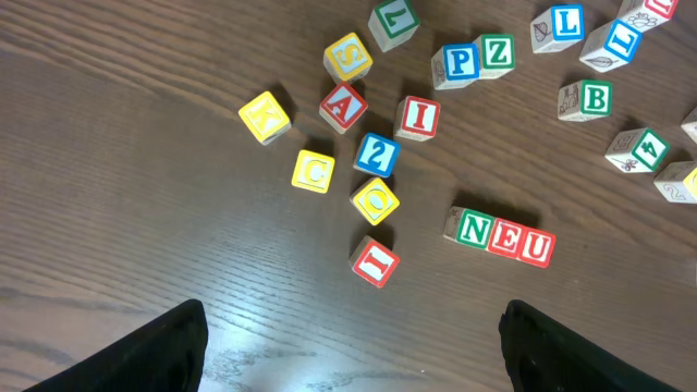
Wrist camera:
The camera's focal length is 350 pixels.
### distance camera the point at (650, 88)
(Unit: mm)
about 350 millimetres

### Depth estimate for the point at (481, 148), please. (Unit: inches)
about 13.1 inches

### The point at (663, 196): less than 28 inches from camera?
yes

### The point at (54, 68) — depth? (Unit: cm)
about 28.8 centimetres

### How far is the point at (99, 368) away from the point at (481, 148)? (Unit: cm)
about 32.6 centimetres

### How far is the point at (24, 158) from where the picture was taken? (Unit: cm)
about 28.8 centimetres

